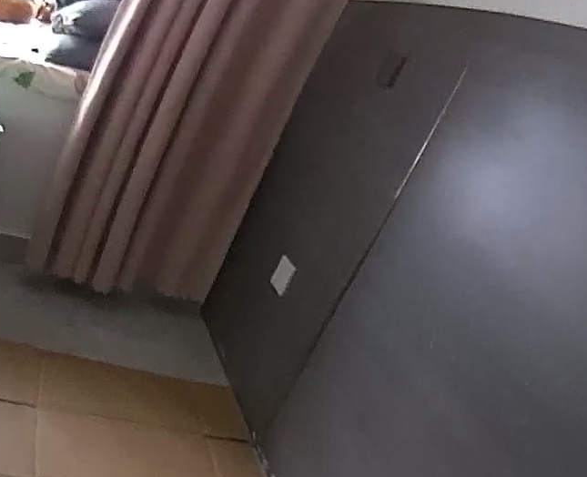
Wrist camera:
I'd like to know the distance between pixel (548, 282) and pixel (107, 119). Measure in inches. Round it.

46

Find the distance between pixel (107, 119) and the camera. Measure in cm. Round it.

146

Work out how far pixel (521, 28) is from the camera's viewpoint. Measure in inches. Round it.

40

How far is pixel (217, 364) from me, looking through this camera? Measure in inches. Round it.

64

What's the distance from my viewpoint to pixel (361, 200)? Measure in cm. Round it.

128

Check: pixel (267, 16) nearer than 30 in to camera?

No

